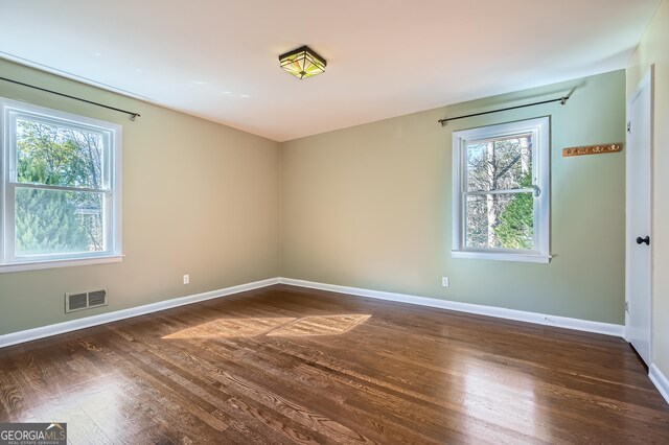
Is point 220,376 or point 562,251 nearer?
point 220,376

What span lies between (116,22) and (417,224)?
3.64 metres

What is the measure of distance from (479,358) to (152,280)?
3719mm

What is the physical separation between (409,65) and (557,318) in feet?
9.98

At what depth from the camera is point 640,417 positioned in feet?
5.71

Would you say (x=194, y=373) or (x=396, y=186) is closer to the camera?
(x=194, y=373)

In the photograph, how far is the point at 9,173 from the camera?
2.75 meters

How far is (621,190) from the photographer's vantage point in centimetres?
293

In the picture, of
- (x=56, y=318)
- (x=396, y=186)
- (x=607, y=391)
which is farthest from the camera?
(x=396, y=186)

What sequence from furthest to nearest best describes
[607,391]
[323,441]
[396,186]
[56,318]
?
[396,186] → [56,318] → [607,391] → [323,441]

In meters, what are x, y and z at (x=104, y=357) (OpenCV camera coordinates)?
(-1.91, 1.12, 2.50)

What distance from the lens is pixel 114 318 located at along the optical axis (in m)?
3.40

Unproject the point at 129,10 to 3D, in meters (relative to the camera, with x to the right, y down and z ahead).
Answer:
(-1.43, -1.47, 2.10)

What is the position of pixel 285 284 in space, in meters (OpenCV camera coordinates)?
(-0.87, 1.11, 5.41)

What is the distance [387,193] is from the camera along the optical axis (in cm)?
439

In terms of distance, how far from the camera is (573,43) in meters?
2.52

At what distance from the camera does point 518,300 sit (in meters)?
3.43

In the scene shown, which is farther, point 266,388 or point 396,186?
point 396,186

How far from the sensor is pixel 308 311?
3.85 meters

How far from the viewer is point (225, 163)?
4.62 m

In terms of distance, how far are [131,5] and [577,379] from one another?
13.3ft

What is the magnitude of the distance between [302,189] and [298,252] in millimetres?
1107

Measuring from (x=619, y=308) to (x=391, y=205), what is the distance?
104 inches
